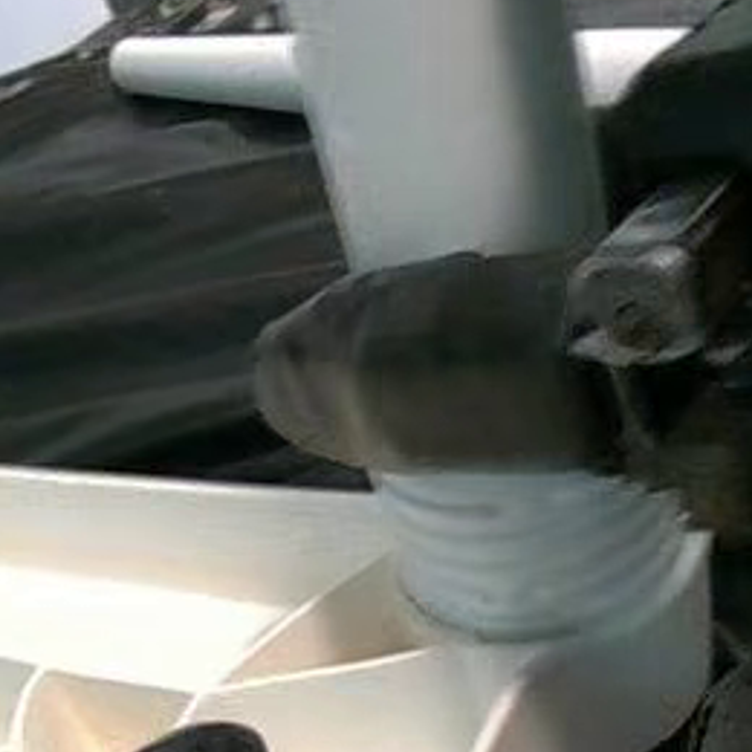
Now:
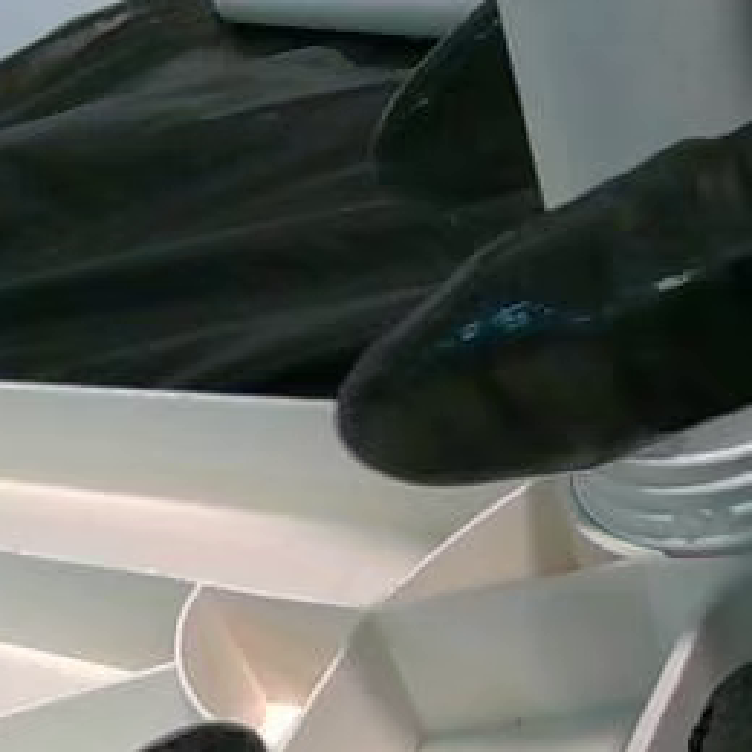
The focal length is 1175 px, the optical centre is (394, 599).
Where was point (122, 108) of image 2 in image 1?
[16, 177]
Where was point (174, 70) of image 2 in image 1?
[70, 140]
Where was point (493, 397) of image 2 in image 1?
moved
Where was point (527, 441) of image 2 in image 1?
moved
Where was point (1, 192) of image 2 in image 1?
out of view
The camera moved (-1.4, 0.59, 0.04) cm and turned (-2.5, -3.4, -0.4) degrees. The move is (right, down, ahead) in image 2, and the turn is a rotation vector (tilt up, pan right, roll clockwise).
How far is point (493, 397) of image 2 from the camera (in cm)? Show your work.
In image 1: it moved, so can't triangulate
Estimated depth ≈ 11.6 cm
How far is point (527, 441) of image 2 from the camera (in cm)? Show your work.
In image 1: it moved, so can't triangulate
Estimated depth ≈ 11.9 cm
